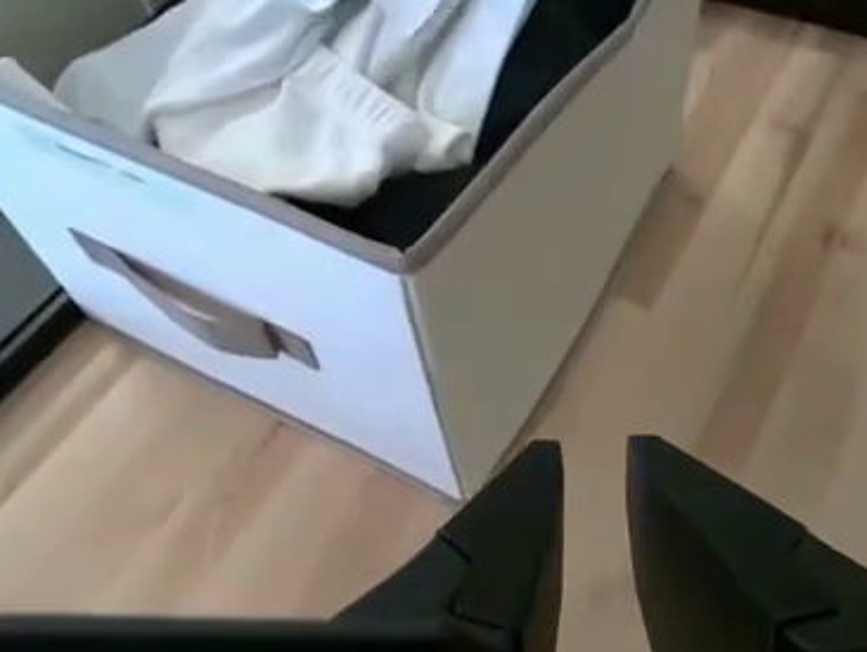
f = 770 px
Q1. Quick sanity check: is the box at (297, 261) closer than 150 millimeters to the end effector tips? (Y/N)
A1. N

